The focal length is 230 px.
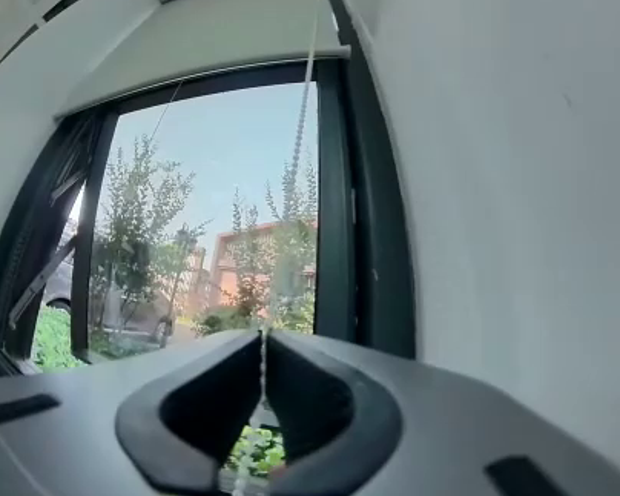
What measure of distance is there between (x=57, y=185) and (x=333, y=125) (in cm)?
68.0

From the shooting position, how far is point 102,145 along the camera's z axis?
46.4cm

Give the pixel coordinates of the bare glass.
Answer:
(203, 228)

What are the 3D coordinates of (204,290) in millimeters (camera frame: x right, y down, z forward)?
(-211, 93, 441)

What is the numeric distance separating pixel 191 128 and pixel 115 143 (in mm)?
281

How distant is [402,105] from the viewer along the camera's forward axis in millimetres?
205

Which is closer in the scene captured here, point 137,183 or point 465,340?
point 465,340

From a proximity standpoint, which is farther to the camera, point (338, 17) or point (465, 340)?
point (338, 17)

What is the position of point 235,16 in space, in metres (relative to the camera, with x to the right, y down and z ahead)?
(-0.163, -0.586, 0.390)

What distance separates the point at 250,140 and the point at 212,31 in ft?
1.027

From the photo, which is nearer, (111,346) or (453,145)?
(453,145)

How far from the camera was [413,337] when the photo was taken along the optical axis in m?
0.186

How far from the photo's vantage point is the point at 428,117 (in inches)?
6.13

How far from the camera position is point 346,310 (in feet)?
0.757

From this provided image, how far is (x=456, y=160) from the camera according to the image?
0.423 ft

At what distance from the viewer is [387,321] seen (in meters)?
0.192

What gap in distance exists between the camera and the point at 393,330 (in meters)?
0.190

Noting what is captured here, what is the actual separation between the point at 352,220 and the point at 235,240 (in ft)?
0.866
